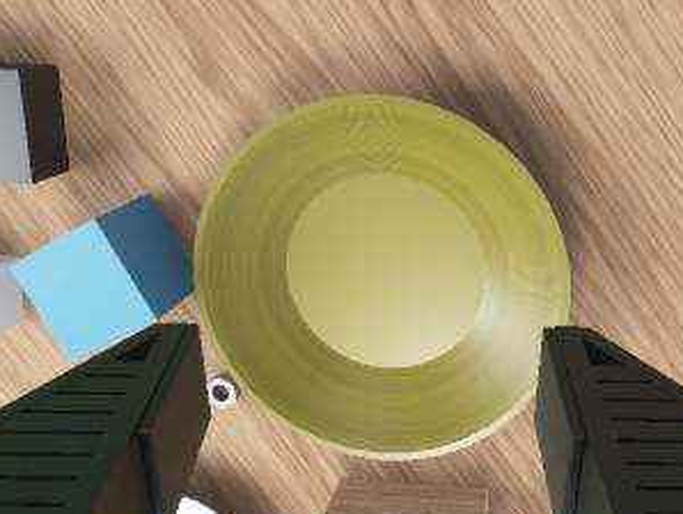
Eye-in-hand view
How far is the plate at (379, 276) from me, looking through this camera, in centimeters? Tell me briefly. The plate at (379, 276) lies at roughly 31.8 cm from the camera.
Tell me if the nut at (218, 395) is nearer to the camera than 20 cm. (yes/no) no
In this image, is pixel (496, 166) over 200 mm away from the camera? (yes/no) yes
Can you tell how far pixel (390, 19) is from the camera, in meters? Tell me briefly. The camera is separated from pixel (390, 19) by 0.293 m.
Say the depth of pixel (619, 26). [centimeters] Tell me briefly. Along the camera's viewing axis, pixel (619, 26) is 27.4 cm out.
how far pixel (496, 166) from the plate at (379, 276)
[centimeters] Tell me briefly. The vector from pixel (496, 166) to the plate at (379, 276) has a length of 6.7 cm.
